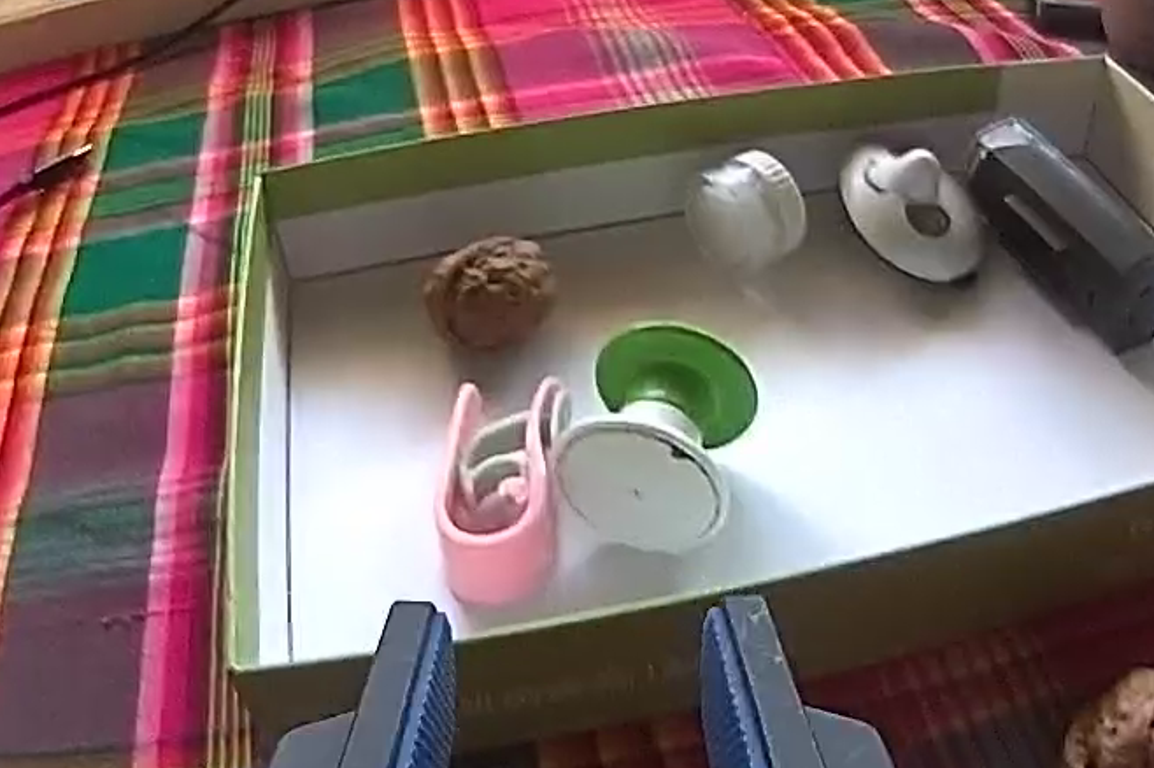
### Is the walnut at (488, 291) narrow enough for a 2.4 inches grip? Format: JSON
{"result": true}

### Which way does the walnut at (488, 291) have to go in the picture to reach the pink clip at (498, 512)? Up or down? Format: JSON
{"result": "down"}

